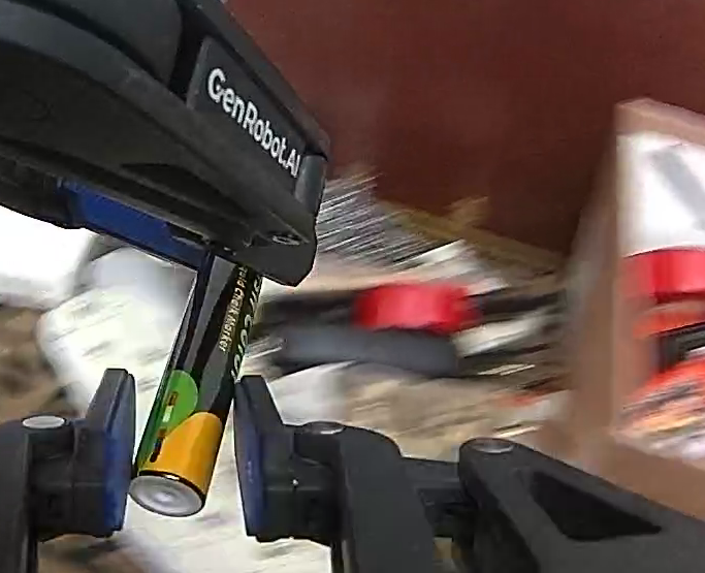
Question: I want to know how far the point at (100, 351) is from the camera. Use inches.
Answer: 13.2 inches

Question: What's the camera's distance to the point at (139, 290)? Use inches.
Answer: 14.4 inches

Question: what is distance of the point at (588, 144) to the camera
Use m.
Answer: 0.446 meters

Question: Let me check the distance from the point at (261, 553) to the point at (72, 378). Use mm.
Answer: 120 millimeters

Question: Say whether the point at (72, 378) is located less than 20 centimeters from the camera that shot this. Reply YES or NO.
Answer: NO

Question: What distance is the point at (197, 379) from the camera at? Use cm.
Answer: 12.5 centimeters

